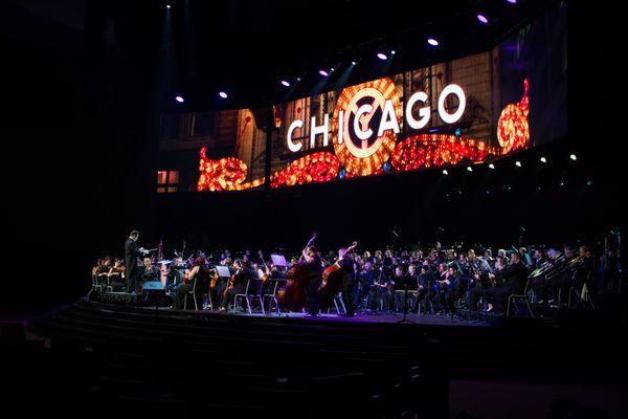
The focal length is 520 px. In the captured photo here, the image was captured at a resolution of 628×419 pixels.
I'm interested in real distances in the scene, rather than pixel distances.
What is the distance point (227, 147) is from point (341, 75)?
4.78 m

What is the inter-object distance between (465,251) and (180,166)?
10.2 meters

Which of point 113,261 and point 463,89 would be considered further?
point 113,261

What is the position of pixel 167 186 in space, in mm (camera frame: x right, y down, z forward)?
(-5308, -818, 19000)

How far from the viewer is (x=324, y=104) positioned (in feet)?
53.6

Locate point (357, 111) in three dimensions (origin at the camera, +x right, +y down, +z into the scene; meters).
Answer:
(1.28, -2.88, 15.37)

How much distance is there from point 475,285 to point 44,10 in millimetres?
13390

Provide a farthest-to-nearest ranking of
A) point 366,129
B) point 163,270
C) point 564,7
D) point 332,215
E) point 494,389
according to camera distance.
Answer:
point 332,215
point 366,129
point 163,270
point 564,7
point 494,389

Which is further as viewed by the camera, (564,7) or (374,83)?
(374,83)

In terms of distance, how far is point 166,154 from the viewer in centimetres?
1898

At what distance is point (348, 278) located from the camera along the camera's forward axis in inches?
421

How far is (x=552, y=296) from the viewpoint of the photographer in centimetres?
1213

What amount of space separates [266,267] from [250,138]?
273 inches

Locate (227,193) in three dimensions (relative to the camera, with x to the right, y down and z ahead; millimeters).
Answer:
(-3077, -578, 18625)

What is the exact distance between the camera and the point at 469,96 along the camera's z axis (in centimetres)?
1270

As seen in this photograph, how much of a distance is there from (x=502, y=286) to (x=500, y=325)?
164 centimetres

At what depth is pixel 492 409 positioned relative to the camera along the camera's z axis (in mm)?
6055

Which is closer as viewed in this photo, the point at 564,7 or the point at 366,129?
the point at 564,7

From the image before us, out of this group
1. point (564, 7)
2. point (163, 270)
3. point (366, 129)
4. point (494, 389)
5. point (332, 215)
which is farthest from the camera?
point (332, 215)

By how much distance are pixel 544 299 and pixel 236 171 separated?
35.5 ft

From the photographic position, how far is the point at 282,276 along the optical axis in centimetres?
1269

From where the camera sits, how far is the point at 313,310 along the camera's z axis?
10.2m

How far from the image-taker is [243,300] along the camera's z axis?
44.2 ft
